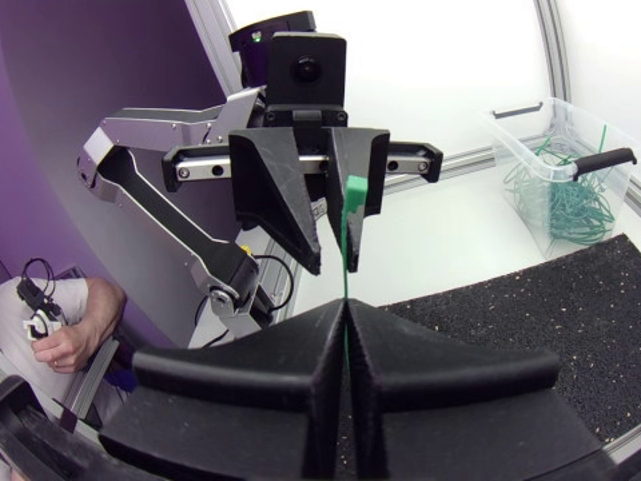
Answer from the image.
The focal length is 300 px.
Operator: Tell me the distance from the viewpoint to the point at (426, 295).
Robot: The point at (426, 295) sits about 417 mm away.
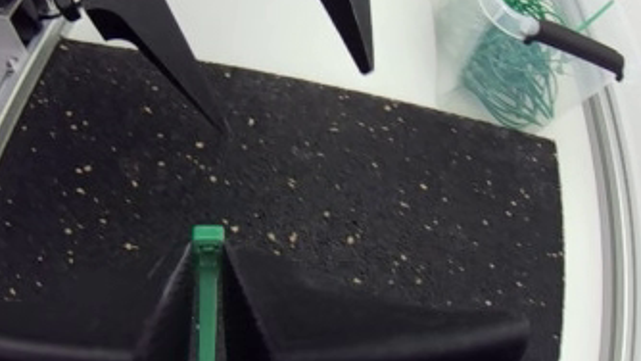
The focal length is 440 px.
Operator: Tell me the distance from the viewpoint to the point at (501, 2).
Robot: The point at (501, 2) sits about 302 mm away.
